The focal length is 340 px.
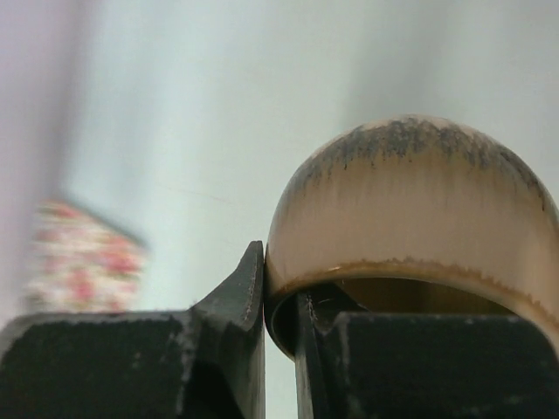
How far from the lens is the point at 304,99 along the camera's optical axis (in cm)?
38.5

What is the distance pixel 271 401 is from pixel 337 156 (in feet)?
1.294

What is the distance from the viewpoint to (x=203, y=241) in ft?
1.503

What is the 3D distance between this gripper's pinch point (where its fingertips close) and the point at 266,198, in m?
0.262

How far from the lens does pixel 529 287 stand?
0.081 metres

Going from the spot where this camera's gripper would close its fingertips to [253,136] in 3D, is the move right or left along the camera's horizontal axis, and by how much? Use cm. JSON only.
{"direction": "left", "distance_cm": 3.5}

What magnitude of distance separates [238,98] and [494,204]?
0.388 meters

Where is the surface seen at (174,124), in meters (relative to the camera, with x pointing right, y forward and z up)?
(-0.155, 0.484, 0.124)

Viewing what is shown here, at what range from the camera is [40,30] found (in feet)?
2.011

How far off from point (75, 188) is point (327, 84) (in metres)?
0.490

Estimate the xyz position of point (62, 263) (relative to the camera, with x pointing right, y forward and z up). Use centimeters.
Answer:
(-40.4, 61.8, -9.4)

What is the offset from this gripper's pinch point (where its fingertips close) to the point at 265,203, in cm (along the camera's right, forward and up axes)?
(-2.0, 26.0, 2.6)

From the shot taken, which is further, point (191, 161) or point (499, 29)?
point (191, 161)

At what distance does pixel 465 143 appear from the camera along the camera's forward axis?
0.302 ft

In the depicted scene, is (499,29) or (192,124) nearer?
(499,29)

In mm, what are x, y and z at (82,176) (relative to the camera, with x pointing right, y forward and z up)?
(-353, 594, 62)

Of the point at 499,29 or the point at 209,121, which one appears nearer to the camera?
the point at 499,29

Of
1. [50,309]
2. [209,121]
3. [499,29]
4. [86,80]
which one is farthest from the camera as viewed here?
[50,309]

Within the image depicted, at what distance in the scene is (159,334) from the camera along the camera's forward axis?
3.4 cm

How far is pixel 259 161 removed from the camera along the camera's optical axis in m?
0.414

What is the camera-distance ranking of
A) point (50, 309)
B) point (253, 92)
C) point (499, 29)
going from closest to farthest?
point (499, 29), point (253, 92), point (50, 309)

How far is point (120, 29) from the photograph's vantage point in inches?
21.33

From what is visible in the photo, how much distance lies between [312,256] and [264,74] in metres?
0.366

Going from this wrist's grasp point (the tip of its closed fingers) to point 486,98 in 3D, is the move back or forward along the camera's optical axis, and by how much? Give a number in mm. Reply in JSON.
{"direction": "forward", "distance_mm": 148}

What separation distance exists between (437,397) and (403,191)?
61mm

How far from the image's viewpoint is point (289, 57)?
1.293 feet
